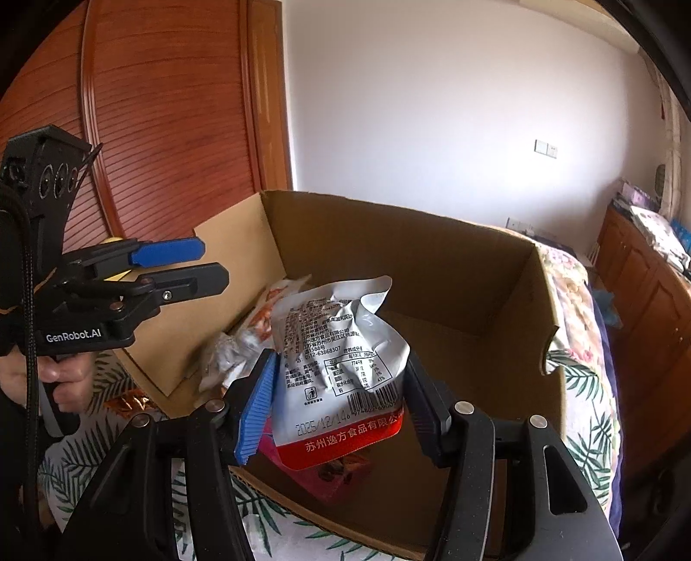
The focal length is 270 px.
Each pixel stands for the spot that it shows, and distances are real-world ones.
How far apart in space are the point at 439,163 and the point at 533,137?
714 millimetres

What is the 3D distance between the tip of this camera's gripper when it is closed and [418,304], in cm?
17.5

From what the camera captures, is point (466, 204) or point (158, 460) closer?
point (158, 460)

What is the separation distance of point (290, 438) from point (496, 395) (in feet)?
0.545

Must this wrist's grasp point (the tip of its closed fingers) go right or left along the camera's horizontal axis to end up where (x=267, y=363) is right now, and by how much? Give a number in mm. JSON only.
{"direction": "left", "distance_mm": 30}

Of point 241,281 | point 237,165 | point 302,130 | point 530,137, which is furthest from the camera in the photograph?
point 302,130

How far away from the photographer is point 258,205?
0.297 m

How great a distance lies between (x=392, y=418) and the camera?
9.8 cm

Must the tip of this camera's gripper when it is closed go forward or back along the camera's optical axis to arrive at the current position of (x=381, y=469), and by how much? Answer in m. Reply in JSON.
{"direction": "forward", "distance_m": 0.036}

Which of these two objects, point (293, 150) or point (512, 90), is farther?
point (293, 150)

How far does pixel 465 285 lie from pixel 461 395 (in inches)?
4.13

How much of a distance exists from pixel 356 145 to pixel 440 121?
2.119 feet

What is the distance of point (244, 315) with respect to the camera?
310 mm

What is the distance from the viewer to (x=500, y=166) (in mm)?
1391

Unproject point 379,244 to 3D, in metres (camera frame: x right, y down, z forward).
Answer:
(0.041, -0.042, 0.264)

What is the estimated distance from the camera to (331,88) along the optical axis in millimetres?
1557

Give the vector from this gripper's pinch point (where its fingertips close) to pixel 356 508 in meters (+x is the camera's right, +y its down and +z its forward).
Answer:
(0.011, 0.124, 0.012)

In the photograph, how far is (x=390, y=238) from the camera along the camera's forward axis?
25.4 centimetres

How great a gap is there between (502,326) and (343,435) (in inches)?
7.74

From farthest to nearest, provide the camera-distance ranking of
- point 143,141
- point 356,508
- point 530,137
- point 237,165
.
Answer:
point 530,137
point 237,165
point 143,141
point 356,508

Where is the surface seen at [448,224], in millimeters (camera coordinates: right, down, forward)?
(97, -55, 217)

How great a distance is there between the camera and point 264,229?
0.314 meters

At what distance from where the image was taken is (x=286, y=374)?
0.104m

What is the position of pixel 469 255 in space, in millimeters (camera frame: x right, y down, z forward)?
(119, -28, 222)

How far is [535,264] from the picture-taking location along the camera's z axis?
6.72 inches

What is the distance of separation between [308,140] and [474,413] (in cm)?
222.0

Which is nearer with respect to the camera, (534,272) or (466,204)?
(534,272)
